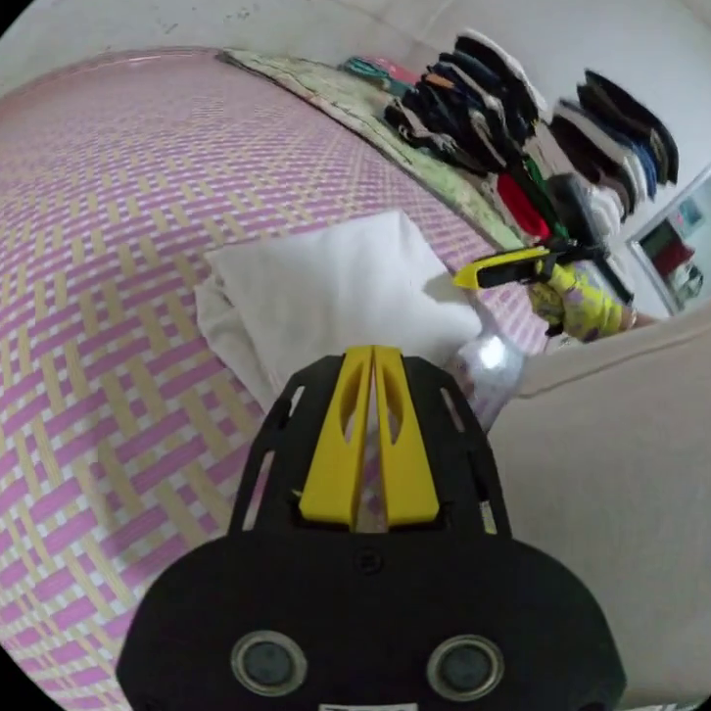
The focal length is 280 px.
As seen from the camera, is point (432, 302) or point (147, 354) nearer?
point (147, 354)

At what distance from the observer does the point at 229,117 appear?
1.776 ft

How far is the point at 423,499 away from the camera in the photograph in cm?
6.3

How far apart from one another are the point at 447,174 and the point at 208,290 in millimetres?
810

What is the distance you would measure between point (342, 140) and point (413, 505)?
93.8 cm

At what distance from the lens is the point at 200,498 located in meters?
0.19

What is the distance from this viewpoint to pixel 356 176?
0.58 meters

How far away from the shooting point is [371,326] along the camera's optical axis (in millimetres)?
325

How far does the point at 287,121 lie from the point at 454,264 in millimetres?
675

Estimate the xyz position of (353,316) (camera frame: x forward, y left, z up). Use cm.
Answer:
(31.9, 0.3, 4.5)

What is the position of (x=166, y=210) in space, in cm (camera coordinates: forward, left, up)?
(32.3, 28.7, 21.1)

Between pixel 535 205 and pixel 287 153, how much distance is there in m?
0.69

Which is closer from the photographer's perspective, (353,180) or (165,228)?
(165,228)

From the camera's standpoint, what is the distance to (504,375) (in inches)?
16.11

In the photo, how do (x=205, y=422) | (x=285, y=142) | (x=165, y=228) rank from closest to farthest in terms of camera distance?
(x=205, y=422), (x=165, y=228), (x=285, y=142)

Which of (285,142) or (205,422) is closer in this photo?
(205,422)

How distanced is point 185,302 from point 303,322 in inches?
5.46

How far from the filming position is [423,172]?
0.71m

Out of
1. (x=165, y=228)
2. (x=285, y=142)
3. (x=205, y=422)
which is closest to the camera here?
(x=205, y=422)

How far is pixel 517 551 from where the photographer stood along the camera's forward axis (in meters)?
0.04

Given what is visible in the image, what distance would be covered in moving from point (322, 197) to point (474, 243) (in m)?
0.40

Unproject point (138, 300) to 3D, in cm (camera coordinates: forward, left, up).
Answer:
(25.1, 24.5, 5.8)

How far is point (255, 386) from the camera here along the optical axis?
0.834 ft
